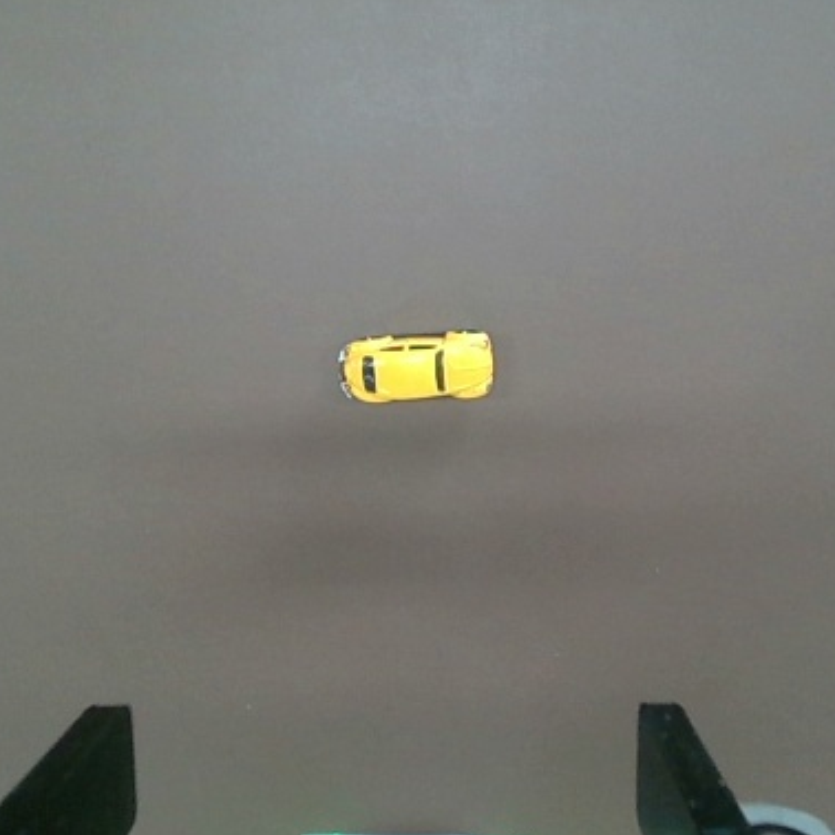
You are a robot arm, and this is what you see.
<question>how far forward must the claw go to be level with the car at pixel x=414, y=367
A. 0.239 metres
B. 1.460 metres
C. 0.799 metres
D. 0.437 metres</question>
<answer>D</answer>
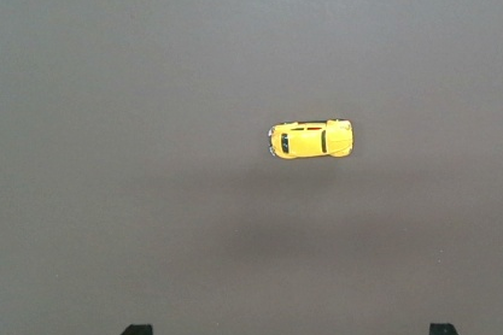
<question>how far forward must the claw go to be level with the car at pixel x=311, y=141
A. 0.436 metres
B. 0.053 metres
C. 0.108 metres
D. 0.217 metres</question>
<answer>A</answer>
